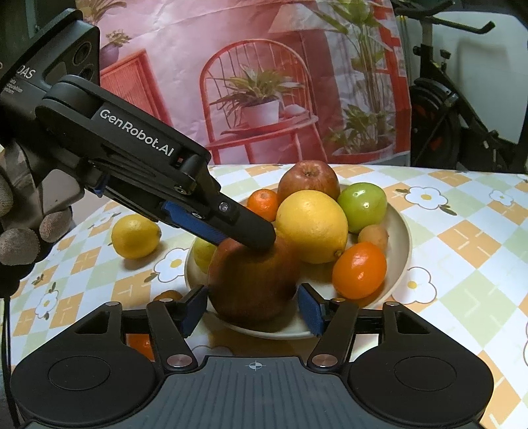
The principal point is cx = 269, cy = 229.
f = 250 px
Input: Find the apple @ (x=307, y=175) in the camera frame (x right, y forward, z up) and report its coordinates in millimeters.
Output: 50, 225, 53
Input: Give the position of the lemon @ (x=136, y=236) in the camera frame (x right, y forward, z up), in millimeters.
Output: -134, 260, -6
